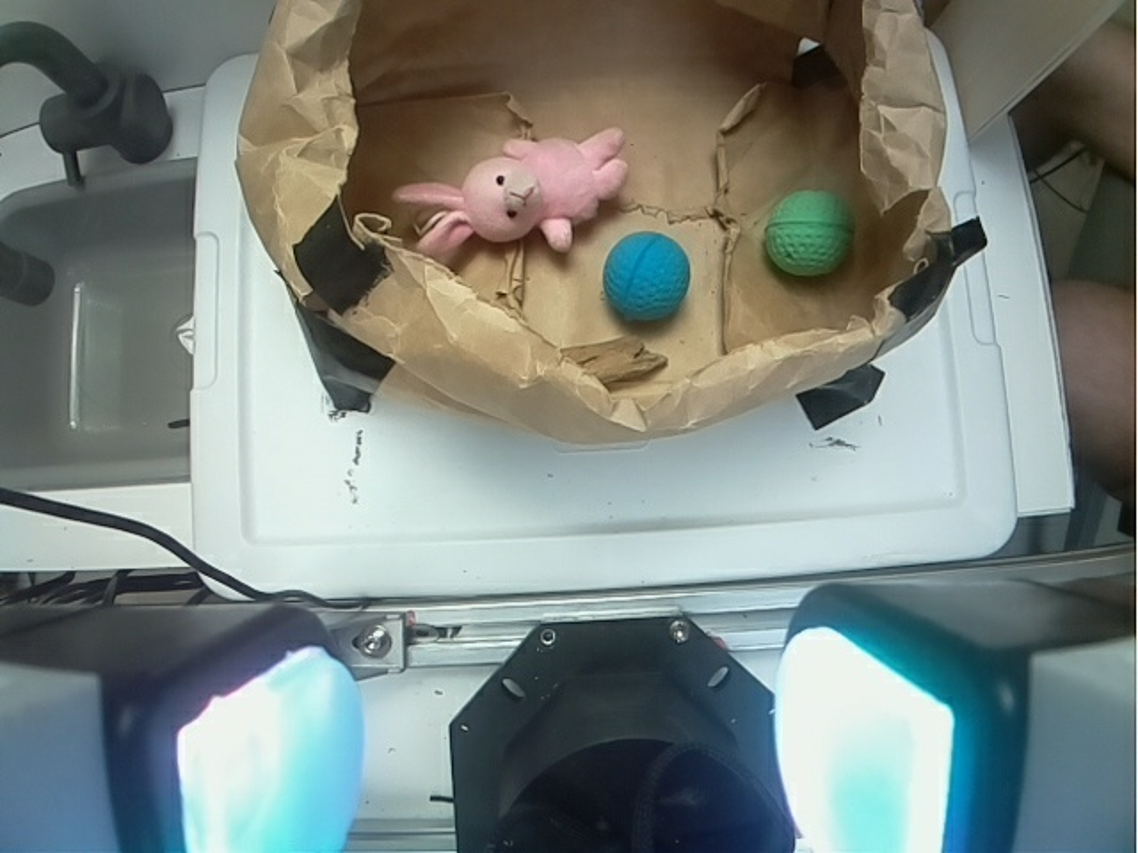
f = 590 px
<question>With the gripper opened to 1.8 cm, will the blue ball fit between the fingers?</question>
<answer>nope</answer>
